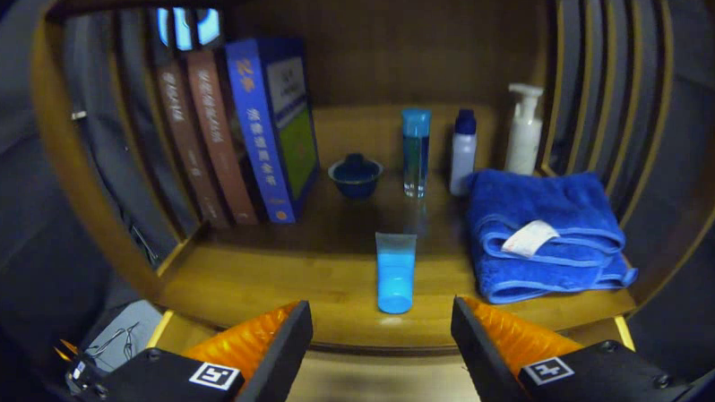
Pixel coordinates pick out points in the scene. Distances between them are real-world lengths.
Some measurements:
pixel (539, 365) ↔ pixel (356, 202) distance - 38.8 centimetres
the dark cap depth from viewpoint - 38.5 centimetres
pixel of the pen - no pen in view
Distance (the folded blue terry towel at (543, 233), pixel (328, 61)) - 44.7 centimetres
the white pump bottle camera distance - 36.1 centimetres
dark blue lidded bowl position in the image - (355, 175)
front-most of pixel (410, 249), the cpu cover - cpu cover not visible
